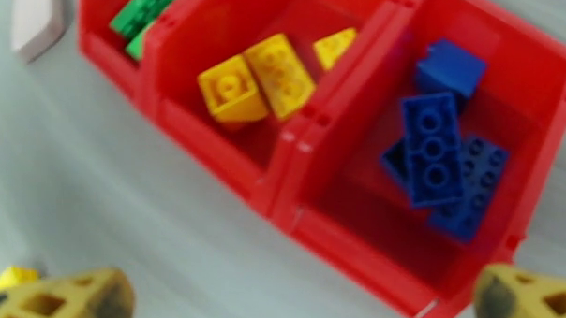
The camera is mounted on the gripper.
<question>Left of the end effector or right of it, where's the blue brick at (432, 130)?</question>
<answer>right</answer>
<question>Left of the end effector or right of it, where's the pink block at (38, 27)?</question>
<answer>left</answer>
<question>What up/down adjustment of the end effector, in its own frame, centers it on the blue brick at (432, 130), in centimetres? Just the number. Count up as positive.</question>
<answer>-3.2</answer>
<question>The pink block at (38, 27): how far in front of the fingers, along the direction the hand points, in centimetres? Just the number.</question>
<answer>28.8</answer>
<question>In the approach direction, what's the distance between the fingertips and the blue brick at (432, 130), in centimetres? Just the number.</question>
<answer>13.4</answer>
